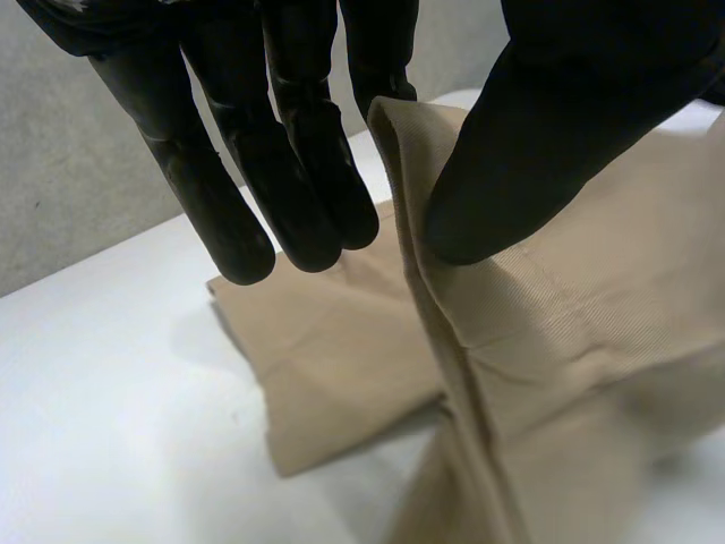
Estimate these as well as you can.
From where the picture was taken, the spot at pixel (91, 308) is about 0.59 m away.
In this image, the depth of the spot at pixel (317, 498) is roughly 0.36 m.
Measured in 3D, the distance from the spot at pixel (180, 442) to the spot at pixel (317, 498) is 0.15 m.
